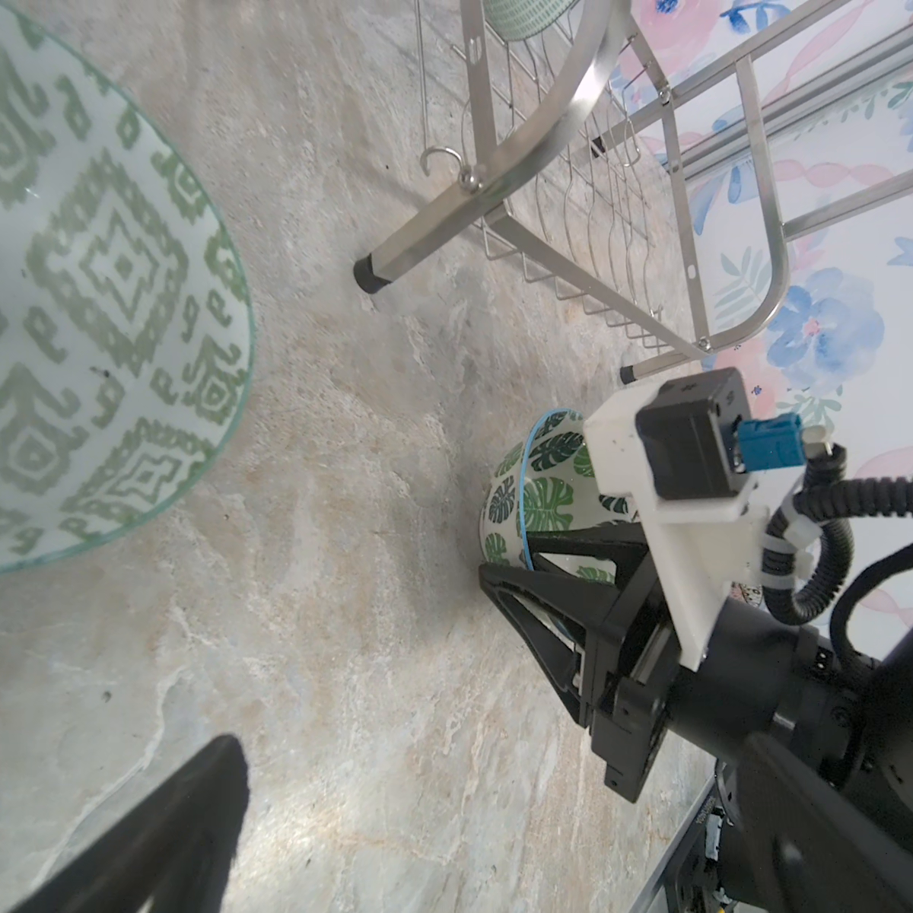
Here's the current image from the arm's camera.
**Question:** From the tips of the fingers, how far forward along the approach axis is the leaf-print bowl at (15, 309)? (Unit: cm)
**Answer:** 8.8

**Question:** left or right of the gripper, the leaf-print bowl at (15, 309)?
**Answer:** left

